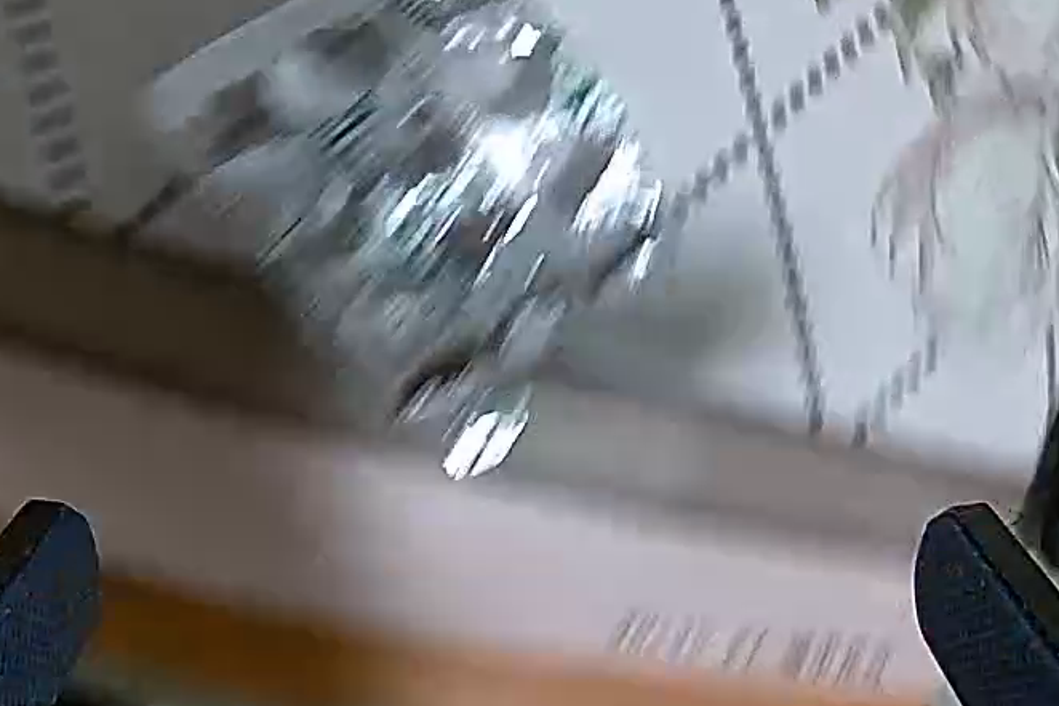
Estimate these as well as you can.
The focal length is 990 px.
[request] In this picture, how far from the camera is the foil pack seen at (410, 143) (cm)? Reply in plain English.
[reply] It's about 14.5 centimeters away.
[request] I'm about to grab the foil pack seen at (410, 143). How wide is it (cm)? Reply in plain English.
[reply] The foil pack seen at (410, 143): about 5.9 centimeters.
